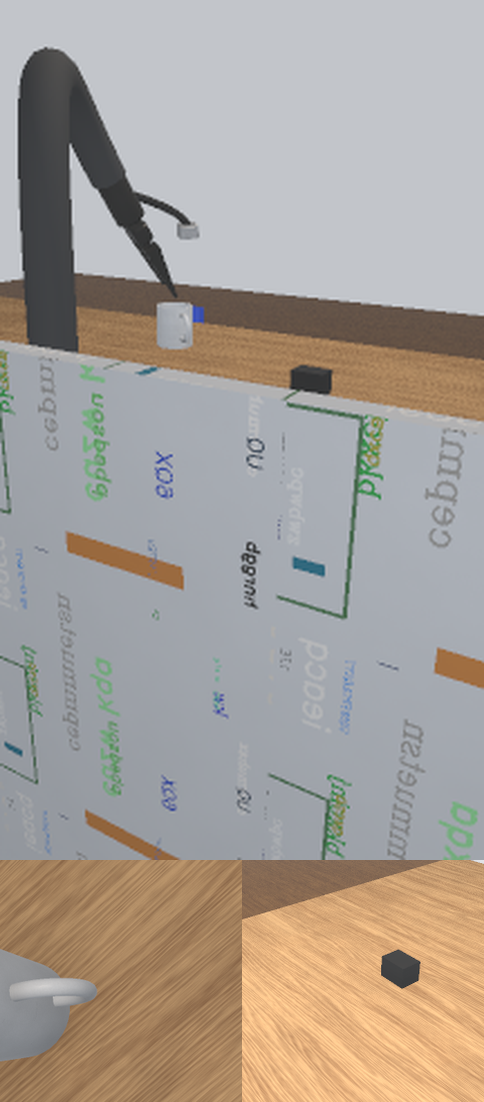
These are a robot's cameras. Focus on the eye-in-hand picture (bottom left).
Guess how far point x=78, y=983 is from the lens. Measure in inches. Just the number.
7.3
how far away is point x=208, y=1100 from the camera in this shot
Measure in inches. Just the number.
8.3
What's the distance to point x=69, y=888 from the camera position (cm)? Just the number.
26.3
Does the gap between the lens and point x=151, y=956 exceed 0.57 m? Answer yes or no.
No.
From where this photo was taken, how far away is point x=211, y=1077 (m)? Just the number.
0.213
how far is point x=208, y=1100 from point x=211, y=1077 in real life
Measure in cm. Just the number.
1.5
